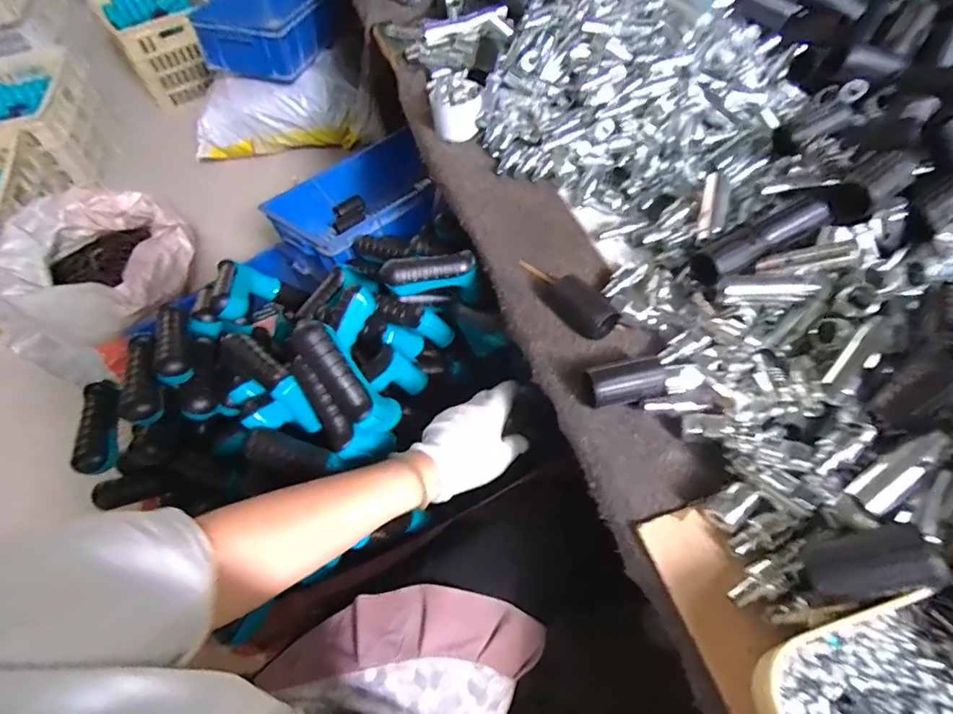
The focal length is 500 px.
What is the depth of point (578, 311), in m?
0.441
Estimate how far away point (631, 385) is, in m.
0.392
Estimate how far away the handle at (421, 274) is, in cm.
56.0
